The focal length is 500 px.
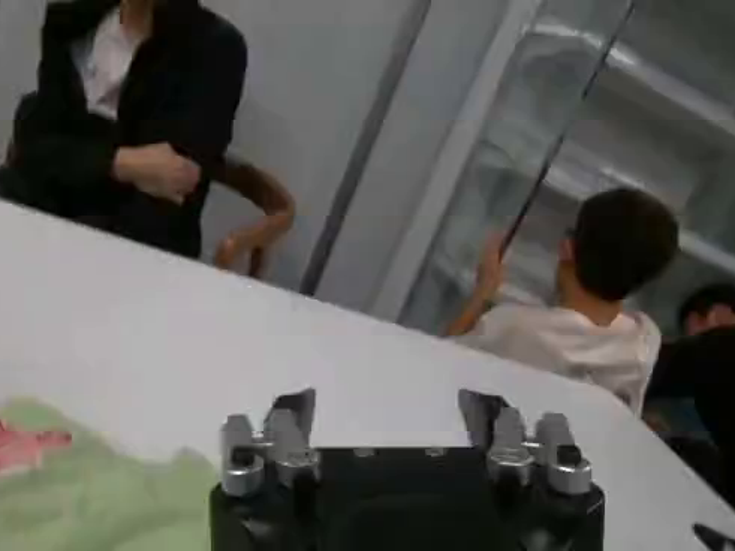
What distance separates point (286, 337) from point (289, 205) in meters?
0.78

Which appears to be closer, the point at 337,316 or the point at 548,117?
the point at 337,316

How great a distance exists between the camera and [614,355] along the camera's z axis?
3.212 feet

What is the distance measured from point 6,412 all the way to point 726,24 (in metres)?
2.06

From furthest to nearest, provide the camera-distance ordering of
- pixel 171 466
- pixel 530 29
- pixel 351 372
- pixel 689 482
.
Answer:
1. pixel 530 29
2. pixel 689 482
3. pixel 351 372
4. pixel 171 466

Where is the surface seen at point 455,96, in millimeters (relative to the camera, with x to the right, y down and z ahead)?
(331, -673, 1870)

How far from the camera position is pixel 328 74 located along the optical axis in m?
1.77

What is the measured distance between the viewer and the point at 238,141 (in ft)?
5.88

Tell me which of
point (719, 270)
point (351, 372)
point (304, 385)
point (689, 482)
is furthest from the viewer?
point (719, 270)

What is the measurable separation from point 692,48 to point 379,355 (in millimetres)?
1634

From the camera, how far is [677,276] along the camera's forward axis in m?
1.95

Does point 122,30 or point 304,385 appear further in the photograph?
point 122,30

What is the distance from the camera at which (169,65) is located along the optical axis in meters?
0.98

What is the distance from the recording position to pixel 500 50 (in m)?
1.74

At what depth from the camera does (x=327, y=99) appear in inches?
70.76

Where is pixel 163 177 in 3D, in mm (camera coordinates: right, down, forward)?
(-383, -184, 923)

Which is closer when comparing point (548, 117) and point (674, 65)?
point (548, 117)

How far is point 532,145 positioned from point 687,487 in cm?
94.6

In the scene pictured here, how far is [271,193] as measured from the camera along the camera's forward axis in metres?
1.36

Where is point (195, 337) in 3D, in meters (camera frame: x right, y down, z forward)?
(-0.171, 0.062, 0.486)

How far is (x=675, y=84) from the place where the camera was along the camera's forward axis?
160.3cm

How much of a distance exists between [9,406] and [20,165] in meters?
0.87

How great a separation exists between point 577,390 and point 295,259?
1.37 metres
